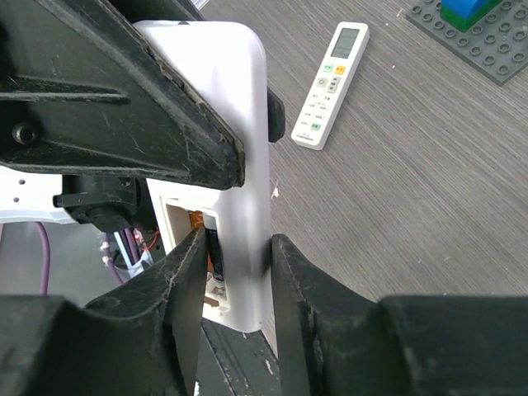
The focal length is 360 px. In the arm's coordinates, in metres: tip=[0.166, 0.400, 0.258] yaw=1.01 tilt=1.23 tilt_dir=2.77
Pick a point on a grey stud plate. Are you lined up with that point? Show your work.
Grey stud plate: pixel (497, 49)
Going straight down, the gripper lands at: (238, 239)
Error right in the image ~ 0.157 m
Error up in the image ~ 0.209 m
Image right, in the arm's axes = (cos(yaw), sin(yaw)) = (cos(1.01), sin(1.01)) = (0.532, 0.847)
Image up, in the arm's axes = (-sin(yaw), cos(yaw)) = (-0.847, 0.532)
Move = error right * image right + error up * image up = 0.157 * (0.532, 0.847) + 0.209 * (-0.847, 0.532) = (-0.093, 0.244) m
Target = tip + move = (0.166, 0.400) + (-0.093, 0.244) = (0.073, 0.644) m
Length of the move = sqrt((-0.093)**2 + 0.244**2) = 0.261 m
Lined up (within 0.02 m)? 0.261 >= 0.02, so no
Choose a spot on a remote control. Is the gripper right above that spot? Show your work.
Remote control: pixel (335, 73)
Going straight down, the gripper lands at: (238, 239)
Error right in the image ~ 0.005 m
Error up in the image ~ 0.222 m
Image right, in the arm's axes = (cos(yaw), sin(yaw)) = (cos(1.01), sin(1.01)) = (0.532, 0.847)
Image up, in the arm's axes = (-sin(yaw), cos(yaw)) = (-0.847, 0.532)
Move = error right * image right + error up * image up = 0.005 * (0.532, 0.847) + 0.222 * (-0.847, 0.532) = (-0.185, 0.122) m
Target = tip + move = (0.166, 0.400) + (-0.185, 0.122) = (-0.019, 0.522) m
Length of the move = sqrt((-0.185)**2 + 0.122**2) = 0.222 m
Lined up (within 0.02 m)? 0.222 >= 0.02, so no
